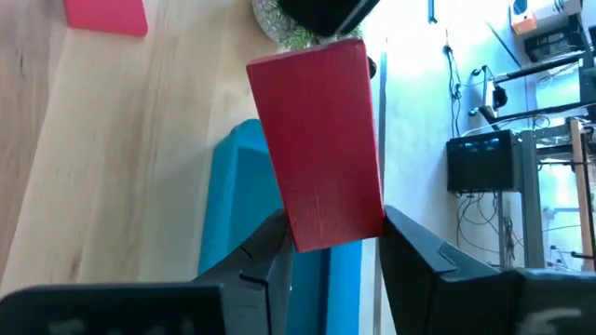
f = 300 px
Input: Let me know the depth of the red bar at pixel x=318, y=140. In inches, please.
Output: 3.4 inches
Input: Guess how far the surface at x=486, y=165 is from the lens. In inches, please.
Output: 93.6 inches
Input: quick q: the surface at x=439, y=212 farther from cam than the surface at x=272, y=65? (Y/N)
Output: Y
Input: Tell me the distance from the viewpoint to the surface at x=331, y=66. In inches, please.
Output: 3.1 inches
